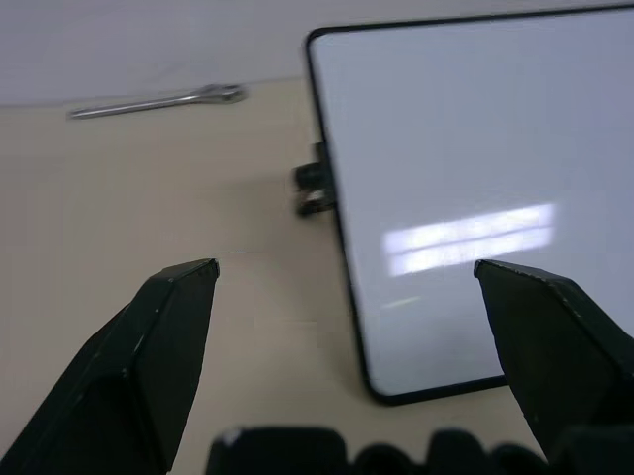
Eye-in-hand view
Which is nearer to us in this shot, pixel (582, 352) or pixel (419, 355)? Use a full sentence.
When pixel (582, 352) and pixel (419, 355) are compared by distance to the camera, the closer is pixel (582, 352).
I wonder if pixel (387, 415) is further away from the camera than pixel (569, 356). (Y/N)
Y.
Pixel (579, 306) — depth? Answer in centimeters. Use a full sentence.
Seen from the camera, pixel (579, 306) lies at a depth of 6.9 centimeters.
